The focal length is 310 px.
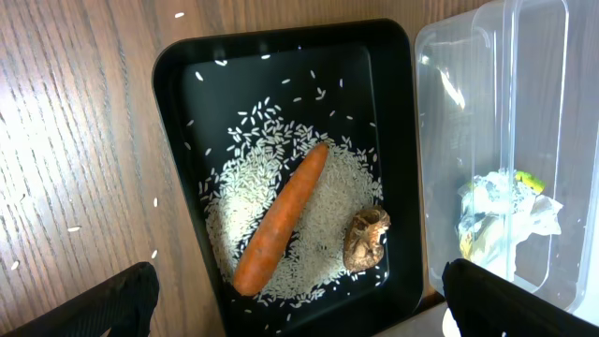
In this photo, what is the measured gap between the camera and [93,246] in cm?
21.1

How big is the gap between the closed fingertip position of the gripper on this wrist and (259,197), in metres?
0.16

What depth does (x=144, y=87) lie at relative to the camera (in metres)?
0.20

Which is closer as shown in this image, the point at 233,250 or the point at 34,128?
the point at 34,128

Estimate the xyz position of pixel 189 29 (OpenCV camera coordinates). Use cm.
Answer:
(-7.6, -9.5, 20.5)

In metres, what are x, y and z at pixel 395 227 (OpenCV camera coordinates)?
(0.093, 0.058, 0.301)

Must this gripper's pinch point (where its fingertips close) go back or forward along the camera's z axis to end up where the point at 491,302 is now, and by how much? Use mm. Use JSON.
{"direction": "back", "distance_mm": 23}

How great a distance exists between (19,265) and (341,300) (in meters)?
0.26

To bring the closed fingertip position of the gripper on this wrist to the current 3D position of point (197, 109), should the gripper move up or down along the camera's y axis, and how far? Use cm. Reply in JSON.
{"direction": "up", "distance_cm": 7.7}

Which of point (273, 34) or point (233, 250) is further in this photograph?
point (233, 250)

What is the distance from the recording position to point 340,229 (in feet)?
0.94

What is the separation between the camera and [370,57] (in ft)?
0.86

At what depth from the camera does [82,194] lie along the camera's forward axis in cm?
20.2

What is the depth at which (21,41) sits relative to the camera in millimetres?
173

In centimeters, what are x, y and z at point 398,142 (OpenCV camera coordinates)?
(8.5, -2.3, 26.9)

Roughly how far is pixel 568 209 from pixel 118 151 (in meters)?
0.45

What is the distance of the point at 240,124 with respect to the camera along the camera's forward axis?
23.1cm

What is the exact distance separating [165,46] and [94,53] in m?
0.04

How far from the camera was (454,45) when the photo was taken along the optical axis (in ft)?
0.96

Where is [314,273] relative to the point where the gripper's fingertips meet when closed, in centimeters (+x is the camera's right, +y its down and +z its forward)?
(1.2, 6.5, 19.1)

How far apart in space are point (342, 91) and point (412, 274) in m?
0.19

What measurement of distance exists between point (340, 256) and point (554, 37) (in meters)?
0.37

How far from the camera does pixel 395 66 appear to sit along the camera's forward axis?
0.25 m

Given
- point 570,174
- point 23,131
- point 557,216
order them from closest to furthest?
point 23,131 < point 557,216 < point 570,174

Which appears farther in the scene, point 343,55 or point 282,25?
point 343,55

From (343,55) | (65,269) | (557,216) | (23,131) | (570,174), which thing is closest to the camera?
(23,131)

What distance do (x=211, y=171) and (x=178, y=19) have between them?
0.11m
